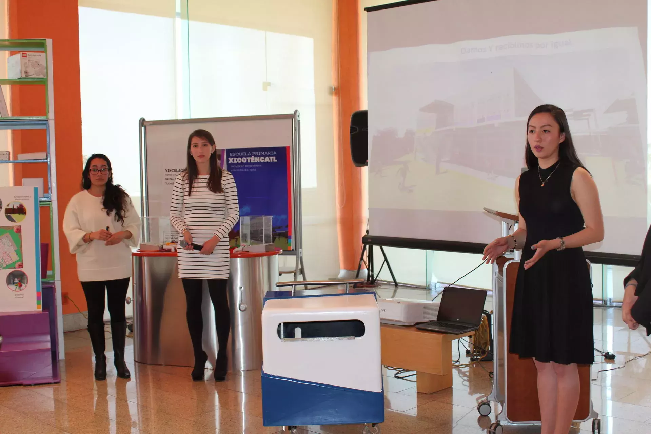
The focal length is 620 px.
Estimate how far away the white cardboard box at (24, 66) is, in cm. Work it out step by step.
Edge pixels: (7, 64), (46, 64)
Physical size ≈ 27.6 cm
Apparent size = 46 − 7 = 39 px
Distance = focal length × physical size ÷ apparent size = 620 × 27.6 ÷ 39 = 438.8 cm
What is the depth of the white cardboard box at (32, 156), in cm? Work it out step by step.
Edge pixels: (16, 157), (47, 155)
Physical size ≈ 21.7 cm
Apparent size = √((47 − 16)² + (157 − 155)²) = 31 px
Distance = focal length × physical size ÷ apparent size = 620 × 21.7 ÷ 31 = 434.0 cm
